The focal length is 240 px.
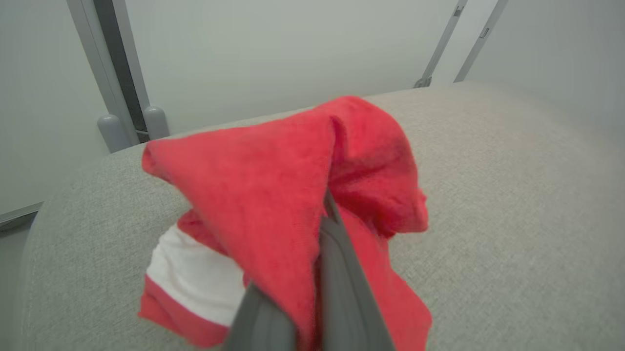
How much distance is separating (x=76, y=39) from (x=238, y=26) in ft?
0.892

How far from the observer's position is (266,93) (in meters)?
0.635

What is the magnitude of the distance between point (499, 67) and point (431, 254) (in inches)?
38.28

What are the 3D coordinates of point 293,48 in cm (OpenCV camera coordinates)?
(-4.1, -31.5, 58.9)

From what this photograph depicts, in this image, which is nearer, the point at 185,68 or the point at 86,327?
the point at 86,327

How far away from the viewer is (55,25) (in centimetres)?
32.6

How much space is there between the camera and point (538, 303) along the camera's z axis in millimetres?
166

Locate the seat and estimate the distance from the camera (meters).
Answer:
(488, 195), 0.243 meters

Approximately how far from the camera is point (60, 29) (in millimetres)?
334

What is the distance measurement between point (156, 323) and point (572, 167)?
0.514 m

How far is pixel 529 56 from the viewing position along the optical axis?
73.1 centimetres

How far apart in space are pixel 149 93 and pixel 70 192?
0.338 m

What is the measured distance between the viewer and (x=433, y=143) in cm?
30.5

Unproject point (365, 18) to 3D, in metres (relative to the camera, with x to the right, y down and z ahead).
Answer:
(0.155, -0.435, 0.652)

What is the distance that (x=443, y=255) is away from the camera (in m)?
0.183

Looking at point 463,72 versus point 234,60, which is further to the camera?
point 463,72

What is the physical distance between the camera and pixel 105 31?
37.1 centimetres

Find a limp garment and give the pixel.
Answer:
(254, 185)

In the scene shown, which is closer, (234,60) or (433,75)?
(234,60)
